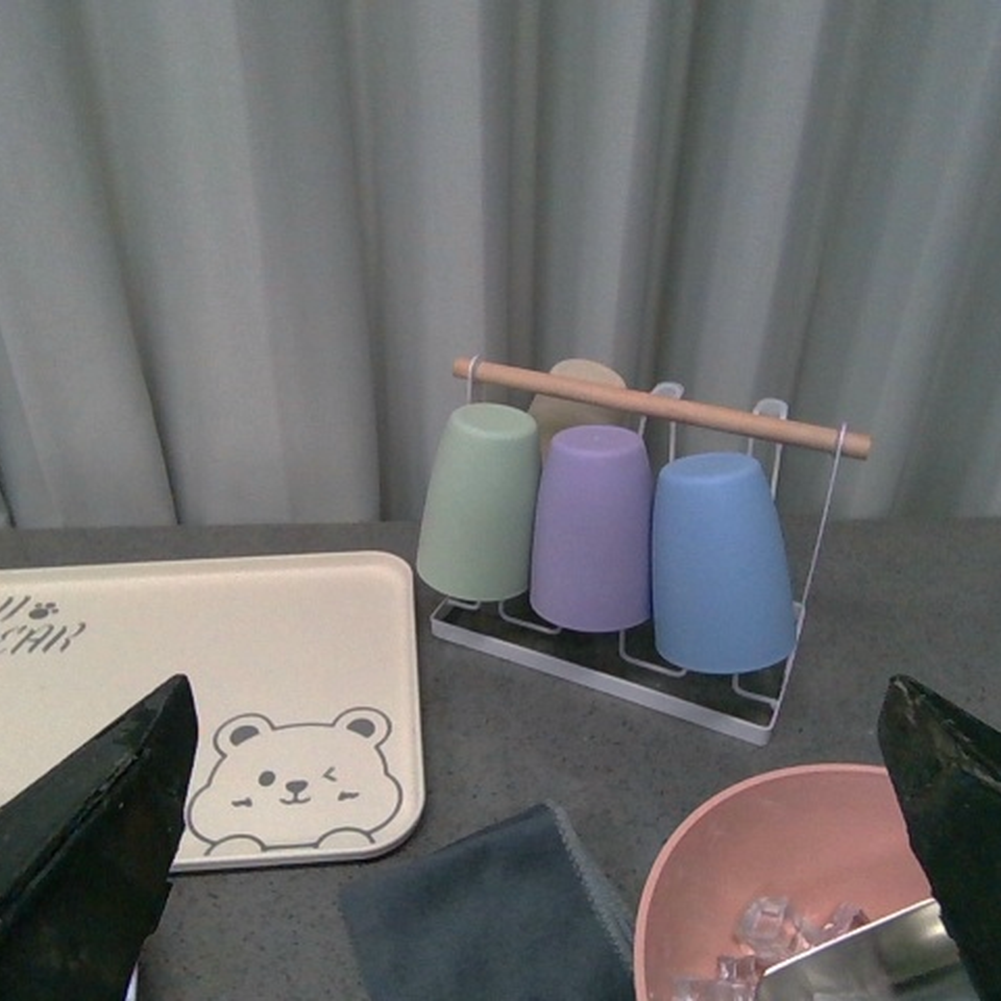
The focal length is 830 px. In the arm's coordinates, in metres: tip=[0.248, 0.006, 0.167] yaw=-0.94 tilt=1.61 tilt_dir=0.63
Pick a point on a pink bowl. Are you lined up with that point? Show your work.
Pink bowl: at (812, 835)
Spot straight below the gripper: below the image
Gap right in the image: about 0.139 m
Gap up in the image: about 0.171 m
Image right, in the arm's axes = (cos(yaw), sin(yaw)) = (cos(-0.94), sin(-0.94)) = (0.590, -0.808)
Image up, in the arm's axes = (-sin(yaw), cos(yaw)) = (0.808, 0.590)
Move = gap right * image right + gap up * image up = 0.139 * (0.590, -0.808) + 0.171 * (0.808, 0.590) = (0.220, -0.011) m
New position = tip + move = (0.248, 0.006) + (0.220, -0.011) = (0.468, -0.005) m
Distance to move = sqrt(0.220^2 + (-0.011)^2) = 0.220 m
Lined up (within 0.02 m)? 0.220 >= 0.02, so no
